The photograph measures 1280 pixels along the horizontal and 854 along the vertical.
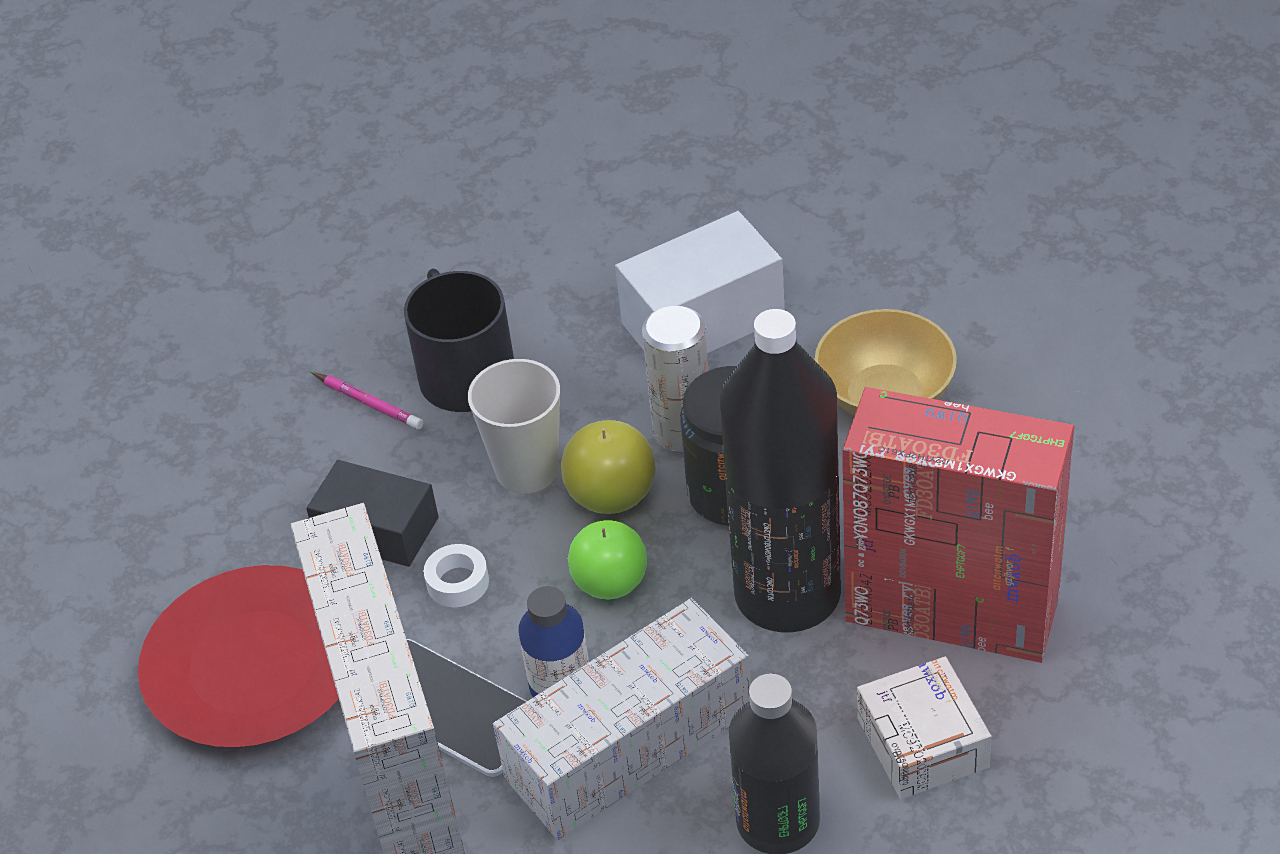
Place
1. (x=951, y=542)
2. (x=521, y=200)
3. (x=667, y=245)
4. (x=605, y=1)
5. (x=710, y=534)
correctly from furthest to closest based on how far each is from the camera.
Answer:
1. (x=605, y=1)
2. (x=521, y=200)
3. (x=667, y=245)
4. (x=710, y=534)
5. (x=951, y=542)

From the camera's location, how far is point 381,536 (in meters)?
1.939

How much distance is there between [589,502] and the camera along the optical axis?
1945 mm

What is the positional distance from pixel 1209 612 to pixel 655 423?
0.491 metres

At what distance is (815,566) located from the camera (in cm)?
182.8

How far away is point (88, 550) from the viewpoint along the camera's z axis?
1.997 metres

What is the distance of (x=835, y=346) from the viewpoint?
6.730 ft

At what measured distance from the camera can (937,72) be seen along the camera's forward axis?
2341 mm

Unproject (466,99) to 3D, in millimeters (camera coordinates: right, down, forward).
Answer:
(-177, -335, 2369)

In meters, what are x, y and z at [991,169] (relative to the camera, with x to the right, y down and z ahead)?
(0.339, -0.248, 2.237)

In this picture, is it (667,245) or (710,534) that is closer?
(710,534)

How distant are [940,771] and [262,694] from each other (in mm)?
547

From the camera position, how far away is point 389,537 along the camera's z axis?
6.349 ft

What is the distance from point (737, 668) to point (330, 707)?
331mm

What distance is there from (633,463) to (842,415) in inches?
8.41

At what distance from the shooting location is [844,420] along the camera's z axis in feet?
6.666

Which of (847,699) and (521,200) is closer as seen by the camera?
(847,699)
